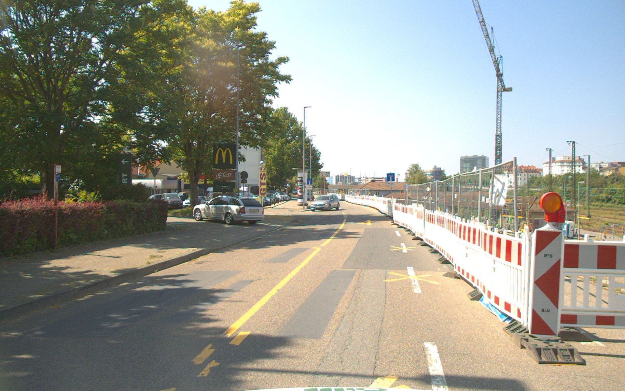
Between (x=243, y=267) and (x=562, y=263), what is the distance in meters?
7.32

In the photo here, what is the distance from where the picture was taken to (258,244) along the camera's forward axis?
57.5ft

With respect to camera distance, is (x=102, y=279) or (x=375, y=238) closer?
(x=102, y=279)

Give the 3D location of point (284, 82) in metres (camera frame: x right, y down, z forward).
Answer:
(-2.45, -7.71, 38.89)

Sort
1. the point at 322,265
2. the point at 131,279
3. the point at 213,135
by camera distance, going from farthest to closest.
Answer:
the point at 213,135 > the point at 322,265 > the point at 131,279

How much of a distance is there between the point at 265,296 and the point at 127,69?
14.5 m

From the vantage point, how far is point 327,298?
309 inches

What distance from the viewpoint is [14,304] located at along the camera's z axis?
7.13 metres

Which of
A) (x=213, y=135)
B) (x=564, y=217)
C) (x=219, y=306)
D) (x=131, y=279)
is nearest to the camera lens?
(x=219, y=306)

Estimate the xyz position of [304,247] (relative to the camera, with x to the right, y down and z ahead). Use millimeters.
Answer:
(-410, 1590, 15845)

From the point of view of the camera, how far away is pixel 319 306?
7432mm

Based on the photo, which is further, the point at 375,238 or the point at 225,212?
the point at 225,212

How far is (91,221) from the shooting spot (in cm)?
1465

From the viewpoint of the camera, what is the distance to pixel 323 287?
884cm

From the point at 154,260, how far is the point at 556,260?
9.24 m

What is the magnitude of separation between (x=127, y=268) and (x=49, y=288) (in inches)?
82.5

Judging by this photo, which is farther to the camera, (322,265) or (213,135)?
(213,135)

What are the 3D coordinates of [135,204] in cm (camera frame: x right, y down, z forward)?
(-600, 38, 1736)

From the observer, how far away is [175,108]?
84.6ft

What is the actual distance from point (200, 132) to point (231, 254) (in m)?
18.3

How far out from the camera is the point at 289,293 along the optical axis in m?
8.35

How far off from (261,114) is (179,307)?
28.3 meters

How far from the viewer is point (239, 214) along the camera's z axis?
26.2m
